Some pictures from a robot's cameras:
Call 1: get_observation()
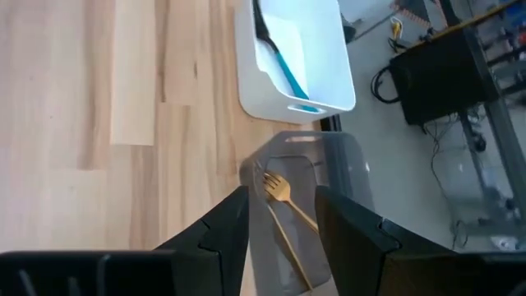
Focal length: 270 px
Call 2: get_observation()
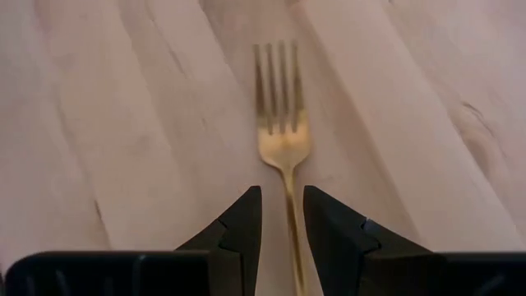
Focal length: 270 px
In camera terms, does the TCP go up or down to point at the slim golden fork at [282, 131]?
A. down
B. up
B. up

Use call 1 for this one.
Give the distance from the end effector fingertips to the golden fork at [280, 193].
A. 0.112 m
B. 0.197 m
B. 0.197 m

